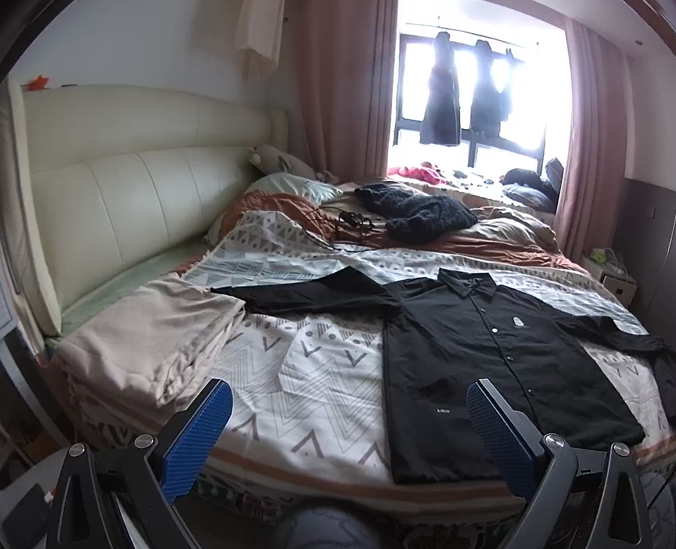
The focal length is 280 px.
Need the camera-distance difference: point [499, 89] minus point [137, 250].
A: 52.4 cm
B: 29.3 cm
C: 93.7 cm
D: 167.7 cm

C: 93.7 cm

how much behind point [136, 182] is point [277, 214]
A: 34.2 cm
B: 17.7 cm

A: 34.2 cm

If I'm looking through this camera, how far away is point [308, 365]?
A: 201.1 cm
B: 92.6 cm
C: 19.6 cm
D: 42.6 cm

D: 42.6 cm

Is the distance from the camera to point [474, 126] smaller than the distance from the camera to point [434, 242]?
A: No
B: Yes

A: No

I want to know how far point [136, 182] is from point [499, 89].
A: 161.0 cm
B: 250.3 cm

B: 250.3 cm

